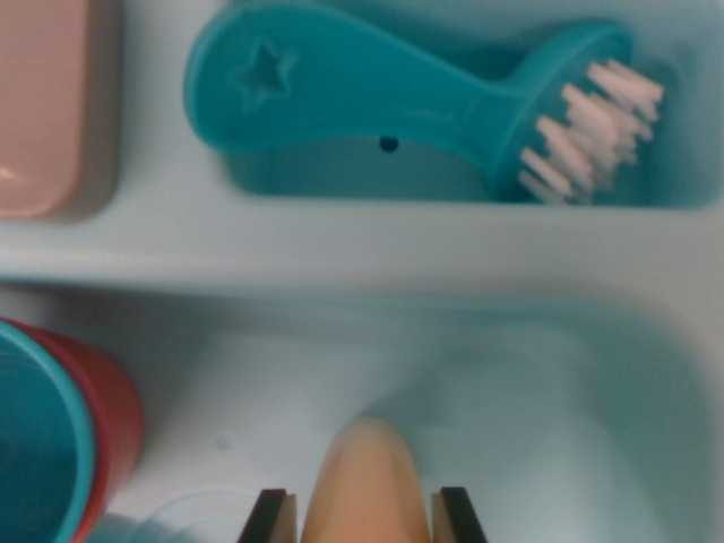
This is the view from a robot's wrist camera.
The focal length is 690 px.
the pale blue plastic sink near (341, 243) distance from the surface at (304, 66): 0.03 m
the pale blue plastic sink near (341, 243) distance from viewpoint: 0.13 m
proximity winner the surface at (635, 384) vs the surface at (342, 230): The surface at (342, 230)
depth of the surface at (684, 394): 0.14 m
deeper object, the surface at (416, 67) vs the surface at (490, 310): The surface at (490, 310)
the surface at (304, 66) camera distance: 0.13 m
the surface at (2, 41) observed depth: 0.11 m
